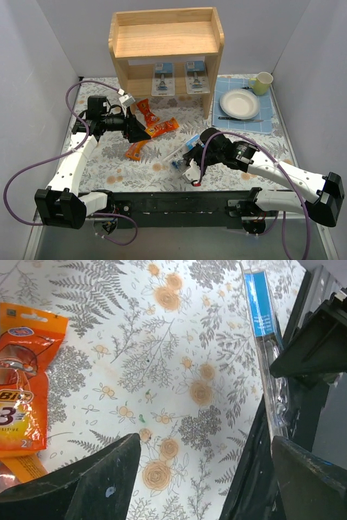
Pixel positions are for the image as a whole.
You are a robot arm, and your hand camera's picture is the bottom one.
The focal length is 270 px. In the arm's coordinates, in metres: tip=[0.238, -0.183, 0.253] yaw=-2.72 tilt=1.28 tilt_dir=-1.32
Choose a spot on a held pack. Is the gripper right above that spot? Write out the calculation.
Held pack: at (263, 323)
Going straight down, the gripper lands at: (118, 478)
Gap right in the picture ≈ 0.086 m
Gap up in the picture ≈ 0.138 m
Picture right, in the arm's axes = (cos(yaw), sin(yaw)) = (cos(-2.72), sin(-2.72)) = (-0.912, -0.409)
Picture up, in the arm's axes = (-sin(yaw), cos(yaw)) = (0.409, -0.912)
Move = gap right × picture right + gap up × picture up = 0.086 × (-0.912, -0.409) + 0.138 × (0.409, -0.912) = (-0.022, -0.161) m
Goal = tip + move = (0.238, -0.183) + (-0.022, -0.161) = (0.216, -0.344) m
Length of the move = √((-0.022)² + (-0.161)²) = 0.162 m
Lined up (within 0.02 m)? 0.162 ≥ 0.02, so no
